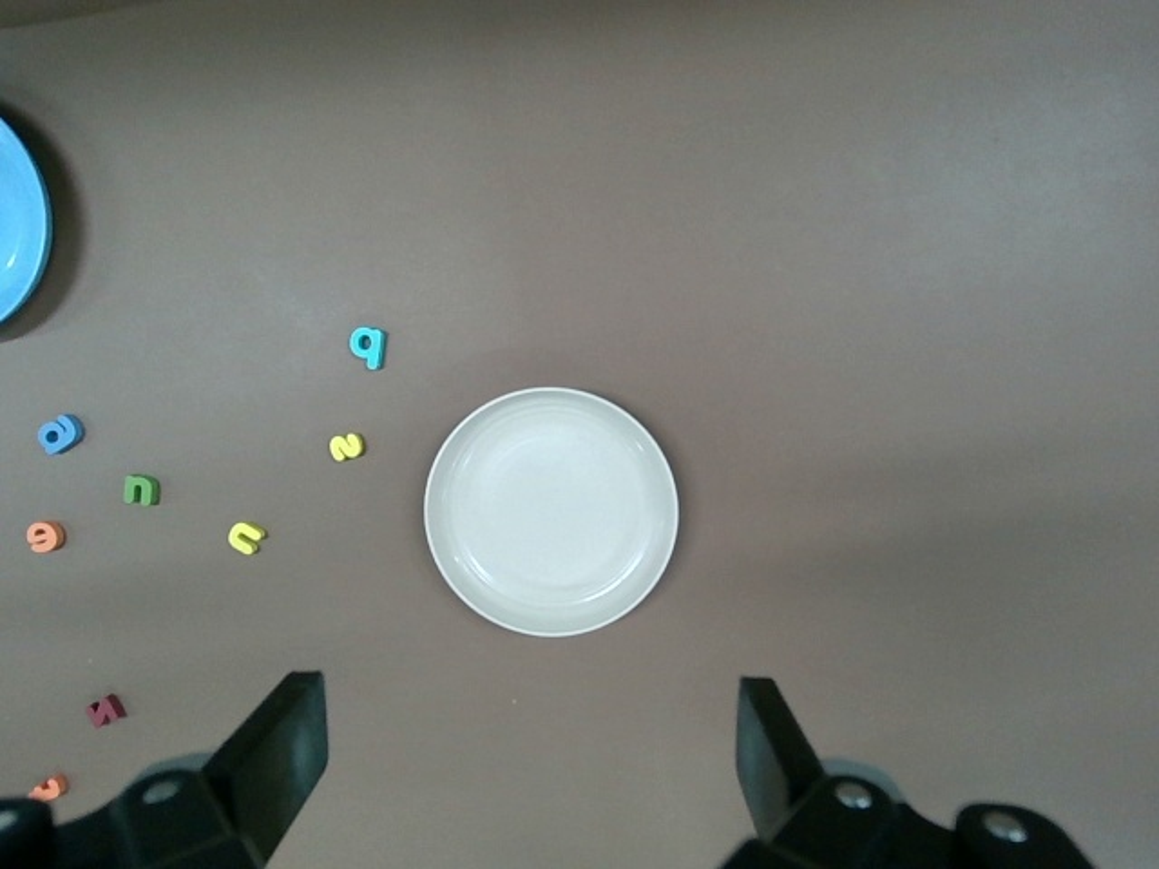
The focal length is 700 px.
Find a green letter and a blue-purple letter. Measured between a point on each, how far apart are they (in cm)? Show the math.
Green letter: at (142, 487), depth ≈ 57.7 cm
Blue-purple letter: at (60, 431), depth ≈ 57.4 cm
Difference across the image ≈ 8.1 cm
Depth difference = 57.7 − 57.4 = 0.3 cm
Total distance = √(difference across the image² + depth difference²) = √(8.1² + 0.3²) = 8.1 cm
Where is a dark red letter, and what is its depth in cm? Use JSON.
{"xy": [104, 708], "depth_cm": 60.3}
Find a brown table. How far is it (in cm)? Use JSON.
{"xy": [870, 219], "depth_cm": 53.7}
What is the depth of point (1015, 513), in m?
0.560
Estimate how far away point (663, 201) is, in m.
0.542
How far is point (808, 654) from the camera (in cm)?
57.9
